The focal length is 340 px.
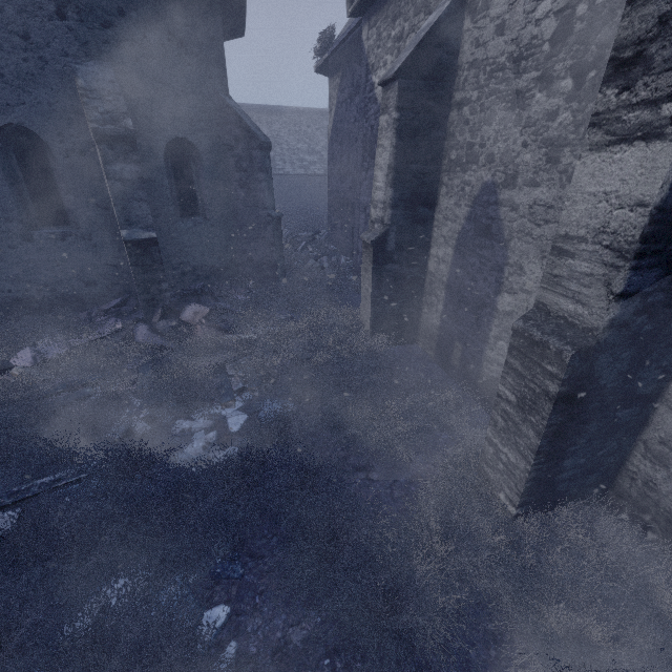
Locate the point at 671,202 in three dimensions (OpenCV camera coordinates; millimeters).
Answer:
(2067, -825, 2070)

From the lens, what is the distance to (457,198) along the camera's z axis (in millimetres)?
5574

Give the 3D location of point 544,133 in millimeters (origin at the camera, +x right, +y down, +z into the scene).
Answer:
(2419, -2346, 3900)

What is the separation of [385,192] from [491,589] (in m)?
5.61

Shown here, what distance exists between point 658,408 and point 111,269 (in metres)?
9.78

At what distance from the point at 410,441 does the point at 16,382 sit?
6.12m

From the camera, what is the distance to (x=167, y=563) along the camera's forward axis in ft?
9.90

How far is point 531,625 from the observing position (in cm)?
274

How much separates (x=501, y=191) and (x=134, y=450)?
581 centimetres

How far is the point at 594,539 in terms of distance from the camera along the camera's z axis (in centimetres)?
304

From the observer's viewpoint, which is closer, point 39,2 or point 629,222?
point 629,222

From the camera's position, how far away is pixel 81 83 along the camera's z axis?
240 inches

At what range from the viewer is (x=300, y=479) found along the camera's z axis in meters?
3.94

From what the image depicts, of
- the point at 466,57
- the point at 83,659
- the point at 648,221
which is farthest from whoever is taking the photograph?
the point at 466,57

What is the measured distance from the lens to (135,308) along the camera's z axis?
25.4 feet

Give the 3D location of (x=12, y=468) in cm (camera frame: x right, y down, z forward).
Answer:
(-402, 165, 417)

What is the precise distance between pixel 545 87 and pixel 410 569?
5258 millimetres

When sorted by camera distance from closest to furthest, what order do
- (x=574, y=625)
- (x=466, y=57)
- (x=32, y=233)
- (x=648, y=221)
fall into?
(x=648, y=221), (x=574, y=625), (x=466, y=57), (x=32, y=233)

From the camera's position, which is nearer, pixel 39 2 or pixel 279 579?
pixel 279 579

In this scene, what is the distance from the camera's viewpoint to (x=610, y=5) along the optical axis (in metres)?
3.11

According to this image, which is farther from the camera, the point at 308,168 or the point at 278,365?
the point at 308,168

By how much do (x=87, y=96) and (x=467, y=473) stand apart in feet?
28.6

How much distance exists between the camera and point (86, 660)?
7.84 ft
